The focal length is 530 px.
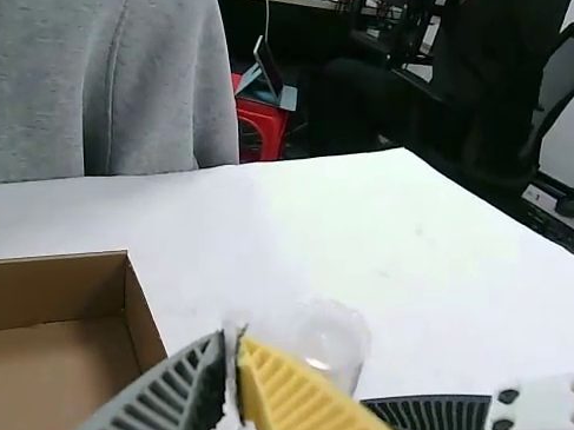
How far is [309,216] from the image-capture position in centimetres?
51.6

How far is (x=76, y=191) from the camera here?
473mm

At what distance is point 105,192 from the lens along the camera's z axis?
1.580 ft

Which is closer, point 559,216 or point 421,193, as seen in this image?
point 421,193

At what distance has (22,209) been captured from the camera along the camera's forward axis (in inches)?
17.08

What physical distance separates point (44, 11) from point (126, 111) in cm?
11.7

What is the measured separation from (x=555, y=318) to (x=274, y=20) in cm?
195.7

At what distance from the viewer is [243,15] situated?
2233 millimetres

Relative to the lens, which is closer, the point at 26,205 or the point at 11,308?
the point at 11,308

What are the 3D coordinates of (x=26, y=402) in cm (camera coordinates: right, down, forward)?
(-14.1, 10.2, 28.2)

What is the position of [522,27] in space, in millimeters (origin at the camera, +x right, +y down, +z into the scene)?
(692, -550, 1613)

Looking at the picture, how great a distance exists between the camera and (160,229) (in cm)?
45.0

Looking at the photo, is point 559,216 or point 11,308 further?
point 559,216

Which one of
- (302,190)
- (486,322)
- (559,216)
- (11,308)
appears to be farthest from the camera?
(559,216)

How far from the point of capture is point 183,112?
532mm

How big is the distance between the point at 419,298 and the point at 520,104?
152.8 cm

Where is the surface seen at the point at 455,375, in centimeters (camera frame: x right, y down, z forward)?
(11.9, 11.3, 37.5)

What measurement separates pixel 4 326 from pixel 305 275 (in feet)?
0.729

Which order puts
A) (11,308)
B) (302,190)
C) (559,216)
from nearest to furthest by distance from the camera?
1. (11,308)
2. (302,190)
3. (559,216)

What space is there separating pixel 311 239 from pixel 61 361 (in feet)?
0.792

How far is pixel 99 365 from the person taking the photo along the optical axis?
31.4 cm

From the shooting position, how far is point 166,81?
50.9 centimetres
